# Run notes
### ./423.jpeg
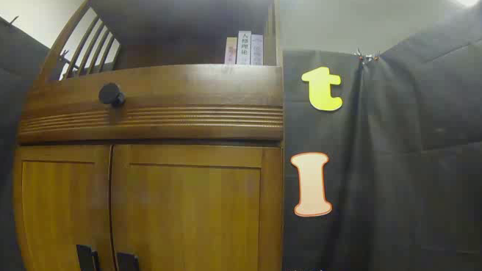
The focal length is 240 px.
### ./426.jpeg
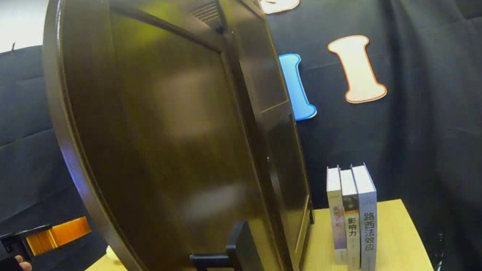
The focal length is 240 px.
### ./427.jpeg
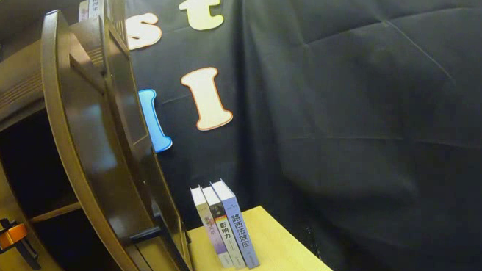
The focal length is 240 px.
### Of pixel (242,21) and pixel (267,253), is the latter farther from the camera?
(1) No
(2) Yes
1

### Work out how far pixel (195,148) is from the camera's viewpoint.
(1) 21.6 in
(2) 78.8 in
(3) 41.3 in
3

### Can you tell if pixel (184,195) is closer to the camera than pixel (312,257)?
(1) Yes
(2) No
2

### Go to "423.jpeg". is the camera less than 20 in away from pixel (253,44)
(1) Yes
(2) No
2

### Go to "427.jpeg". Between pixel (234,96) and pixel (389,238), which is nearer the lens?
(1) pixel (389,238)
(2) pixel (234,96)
1

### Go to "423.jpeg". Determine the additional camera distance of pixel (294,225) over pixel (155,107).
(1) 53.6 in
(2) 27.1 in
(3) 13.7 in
2

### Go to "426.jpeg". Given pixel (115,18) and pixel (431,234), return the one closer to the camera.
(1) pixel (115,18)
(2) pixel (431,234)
1

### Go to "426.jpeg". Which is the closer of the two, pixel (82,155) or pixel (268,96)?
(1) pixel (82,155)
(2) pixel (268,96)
1

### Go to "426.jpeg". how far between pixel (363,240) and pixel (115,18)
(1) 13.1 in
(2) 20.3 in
2

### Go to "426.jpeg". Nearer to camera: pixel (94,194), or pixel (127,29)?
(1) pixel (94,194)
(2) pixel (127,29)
1

